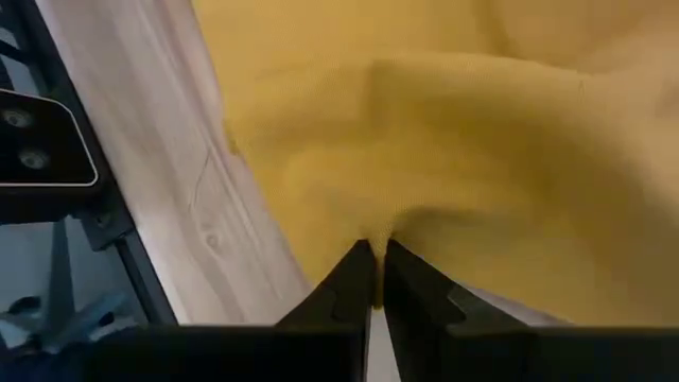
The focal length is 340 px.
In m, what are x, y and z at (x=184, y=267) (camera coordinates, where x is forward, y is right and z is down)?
(0.148, -0.068, 0.033)

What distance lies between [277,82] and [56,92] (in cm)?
12.0

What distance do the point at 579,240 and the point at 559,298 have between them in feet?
0.067

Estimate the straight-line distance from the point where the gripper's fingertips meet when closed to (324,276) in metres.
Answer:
0.029

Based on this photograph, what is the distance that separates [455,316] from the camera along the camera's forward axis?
0.196ft

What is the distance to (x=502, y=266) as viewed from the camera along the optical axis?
11.6 centimetres

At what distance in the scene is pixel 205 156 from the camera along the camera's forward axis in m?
0.147

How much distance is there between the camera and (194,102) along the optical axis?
0.149 meters

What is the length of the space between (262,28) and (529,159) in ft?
0.364

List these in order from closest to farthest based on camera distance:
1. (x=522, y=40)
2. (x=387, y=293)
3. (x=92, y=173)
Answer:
(x=387, y=293) < (x=522, y=40) < (x=92, y=173)

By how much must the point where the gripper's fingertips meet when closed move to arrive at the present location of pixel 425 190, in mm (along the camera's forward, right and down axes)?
(6, 18, -19)

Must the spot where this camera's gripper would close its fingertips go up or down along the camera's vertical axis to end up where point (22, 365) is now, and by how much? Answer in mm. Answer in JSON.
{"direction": "down", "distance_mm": 63}

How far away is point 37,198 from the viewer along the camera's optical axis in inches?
5.01

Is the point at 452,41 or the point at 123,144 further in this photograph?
the point at 123,144

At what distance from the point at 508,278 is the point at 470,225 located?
0.023m

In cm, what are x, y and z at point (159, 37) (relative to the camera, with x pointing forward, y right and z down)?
(15.4, -8.2, -7.0)

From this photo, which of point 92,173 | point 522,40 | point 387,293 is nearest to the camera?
point 387,293

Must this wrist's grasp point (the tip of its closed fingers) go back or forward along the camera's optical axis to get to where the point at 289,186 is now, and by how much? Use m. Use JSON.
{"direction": "forward", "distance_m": 0.023}

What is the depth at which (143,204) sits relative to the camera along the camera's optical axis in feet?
0.506

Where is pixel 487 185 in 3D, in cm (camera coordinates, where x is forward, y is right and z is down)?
(11.5, 4.9, -0.2)

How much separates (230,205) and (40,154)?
0.242 feet

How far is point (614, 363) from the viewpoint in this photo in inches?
1.36

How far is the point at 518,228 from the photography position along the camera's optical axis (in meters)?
0.114

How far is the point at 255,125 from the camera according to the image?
0.130 meters

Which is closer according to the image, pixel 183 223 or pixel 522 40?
pixel 522 40

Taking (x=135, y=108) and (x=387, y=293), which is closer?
(x=387, y=293)

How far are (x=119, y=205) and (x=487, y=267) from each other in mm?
157
